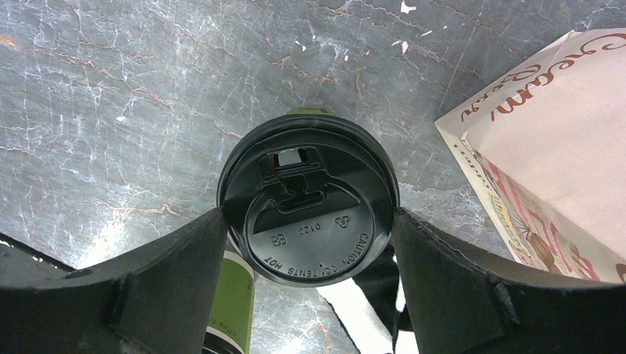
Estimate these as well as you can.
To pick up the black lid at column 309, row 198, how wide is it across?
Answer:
My estimate is 3.0 inches.
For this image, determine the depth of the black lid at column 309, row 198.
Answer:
The black lid at column 309, row 198 sits about 5.5 inches away.
